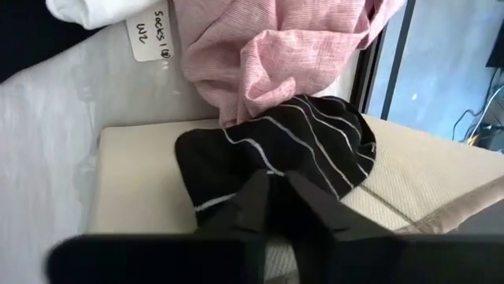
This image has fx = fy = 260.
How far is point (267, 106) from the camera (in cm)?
17.1
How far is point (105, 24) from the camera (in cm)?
19.0
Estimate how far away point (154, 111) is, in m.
0.243
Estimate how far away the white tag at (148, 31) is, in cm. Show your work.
Physical size ≈ 3.5 cm
Edges: (128, 34), (169, 29)
Size in the image = √((169 − 128)² + (34 − 29)²) = 41 px
Distance from the camera = focal length × physical size ÷ size in the image = 260 × 3.5 ÷ 41 = 22.2 cm
